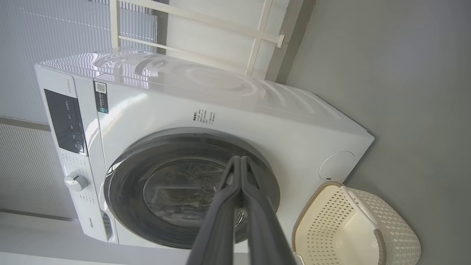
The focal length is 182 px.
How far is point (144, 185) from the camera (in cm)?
45.7
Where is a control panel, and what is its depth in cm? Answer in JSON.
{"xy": [68, 124], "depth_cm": 38.2}
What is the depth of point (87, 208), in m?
0.505
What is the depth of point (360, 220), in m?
0.479
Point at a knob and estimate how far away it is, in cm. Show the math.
Location: (75, 181)
Edges: (70, 173), (82, 190)
Size in the image = √((82 - 70)² + (190 - 173)²) = 21 px
Physical size ≈ 5.1 cm
Depth = focal length · physical size / size in the image = 182 · 5.1 / 21 = 44.2 cm
